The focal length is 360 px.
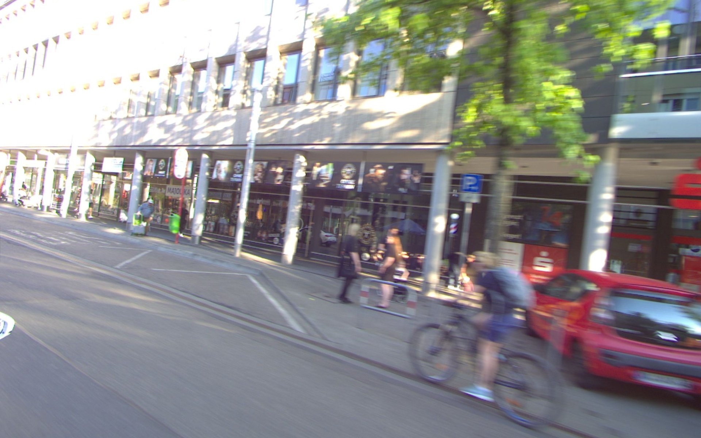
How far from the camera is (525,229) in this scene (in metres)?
11.4

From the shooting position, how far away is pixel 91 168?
2031 cm

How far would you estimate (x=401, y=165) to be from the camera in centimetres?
1055

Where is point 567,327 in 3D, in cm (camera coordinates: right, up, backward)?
(312, -137, -521)

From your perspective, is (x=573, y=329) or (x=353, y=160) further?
(x=353, y=160)

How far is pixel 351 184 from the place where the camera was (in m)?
11.4

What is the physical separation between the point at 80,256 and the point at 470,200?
1022 cm

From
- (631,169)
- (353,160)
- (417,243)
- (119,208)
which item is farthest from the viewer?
(119,208)

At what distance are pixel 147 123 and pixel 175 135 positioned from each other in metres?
2.37

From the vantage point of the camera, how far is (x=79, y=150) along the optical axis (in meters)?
20.7

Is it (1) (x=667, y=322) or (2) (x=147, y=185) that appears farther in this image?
(2) (x=147, y=185)

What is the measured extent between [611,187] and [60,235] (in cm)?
1733

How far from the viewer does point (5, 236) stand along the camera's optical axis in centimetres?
1155

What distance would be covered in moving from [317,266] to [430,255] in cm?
474

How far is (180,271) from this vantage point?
9186mm

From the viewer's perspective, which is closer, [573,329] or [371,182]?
[573,329]

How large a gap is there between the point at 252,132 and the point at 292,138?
1536 mm

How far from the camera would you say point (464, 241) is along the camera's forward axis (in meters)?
12.3

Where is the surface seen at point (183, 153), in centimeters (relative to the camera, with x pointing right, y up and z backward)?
(-667, 286, -1423)

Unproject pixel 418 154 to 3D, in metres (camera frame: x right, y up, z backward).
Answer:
(1.95, 2.11, -10.61)

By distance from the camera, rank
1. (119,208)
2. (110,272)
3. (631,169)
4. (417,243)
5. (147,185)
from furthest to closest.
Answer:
1. (147,185)
2. (119,208)
3. (417,243)
4. (631,169)
5. (110,272)

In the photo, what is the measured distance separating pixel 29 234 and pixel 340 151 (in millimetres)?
11202

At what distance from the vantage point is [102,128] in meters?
19.1
